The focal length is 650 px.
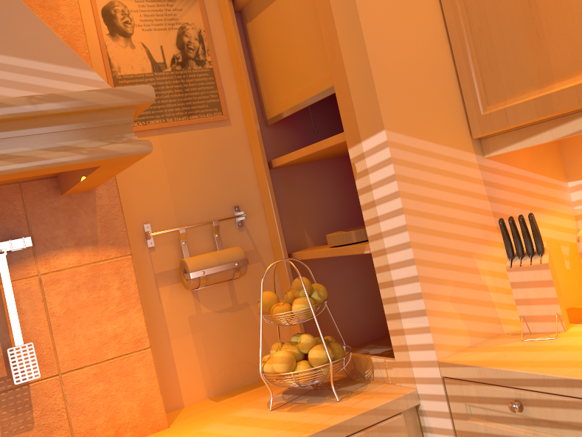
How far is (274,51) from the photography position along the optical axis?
2.04 m

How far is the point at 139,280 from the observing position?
1.94 meters

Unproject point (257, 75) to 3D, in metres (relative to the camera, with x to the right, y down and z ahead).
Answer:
(-0.11, -0.48, 2.16)

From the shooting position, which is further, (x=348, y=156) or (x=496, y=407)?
(x=348, y=156)

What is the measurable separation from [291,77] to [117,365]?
969 millimetres

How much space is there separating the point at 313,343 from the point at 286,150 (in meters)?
0.76

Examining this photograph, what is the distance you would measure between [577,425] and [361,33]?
96 centimetres

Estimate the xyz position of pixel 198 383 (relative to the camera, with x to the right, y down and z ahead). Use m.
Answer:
(-0.28, 0.50, 1.99)

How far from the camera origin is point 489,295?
1.66 meters

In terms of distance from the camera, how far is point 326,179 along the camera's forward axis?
2.29m

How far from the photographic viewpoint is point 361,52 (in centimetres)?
157

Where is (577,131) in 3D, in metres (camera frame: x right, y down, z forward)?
(0.64, -0.19, 1.45)

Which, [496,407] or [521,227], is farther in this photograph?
[521,227]

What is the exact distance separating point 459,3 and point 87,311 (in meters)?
1.24

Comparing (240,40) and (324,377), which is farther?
(240,40)

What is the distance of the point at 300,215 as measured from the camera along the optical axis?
2227 millimetres

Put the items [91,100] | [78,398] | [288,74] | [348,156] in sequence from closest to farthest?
1. [91,100]
2. [78,398]
3. [288,74]
4. [348,156]

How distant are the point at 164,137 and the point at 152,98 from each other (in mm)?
754

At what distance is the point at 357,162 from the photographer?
65.8 inches

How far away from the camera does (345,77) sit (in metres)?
1.64

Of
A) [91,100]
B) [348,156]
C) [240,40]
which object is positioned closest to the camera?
[91,100]

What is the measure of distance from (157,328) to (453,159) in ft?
3.22

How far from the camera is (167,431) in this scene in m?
1.75
